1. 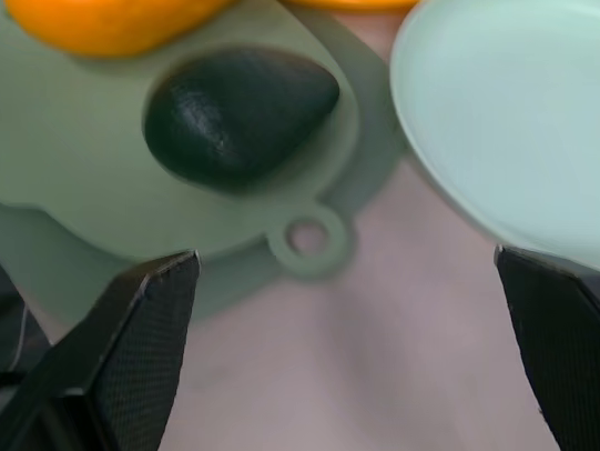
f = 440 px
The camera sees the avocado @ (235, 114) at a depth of 7 inches.
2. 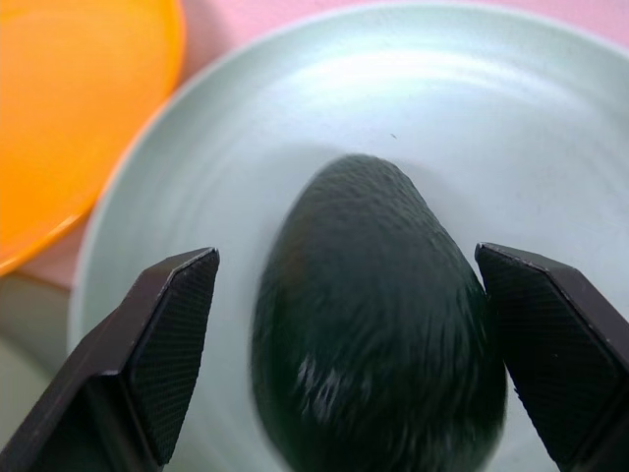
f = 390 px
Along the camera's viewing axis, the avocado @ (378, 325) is 3 inches out.
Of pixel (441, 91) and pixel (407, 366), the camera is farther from pixel (441, 91).
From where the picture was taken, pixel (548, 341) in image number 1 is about 3 inches away.
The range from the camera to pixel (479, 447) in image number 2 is 3 inches.
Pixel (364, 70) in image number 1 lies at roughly 10 inches from the camera.
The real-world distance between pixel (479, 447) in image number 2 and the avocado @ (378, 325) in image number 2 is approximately 1 inch.
